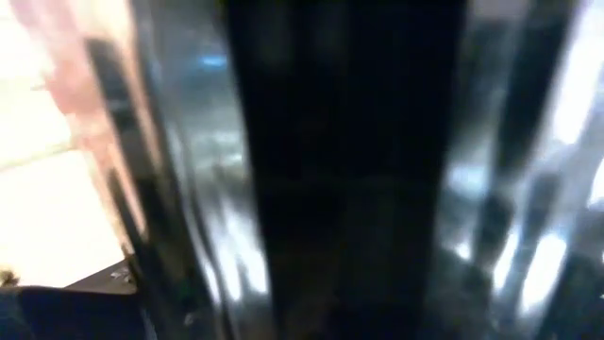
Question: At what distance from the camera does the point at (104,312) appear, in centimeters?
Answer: 4.7 cm.

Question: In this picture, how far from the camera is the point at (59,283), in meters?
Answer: 0.415 m.

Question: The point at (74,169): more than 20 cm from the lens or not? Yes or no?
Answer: Yes.

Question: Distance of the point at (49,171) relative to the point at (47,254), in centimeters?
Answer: 14.3 cm.

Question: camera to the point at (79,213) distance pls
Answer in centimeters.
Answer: 34.3 cm.

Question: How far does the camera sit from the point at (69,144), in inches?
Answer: 10.6 in.

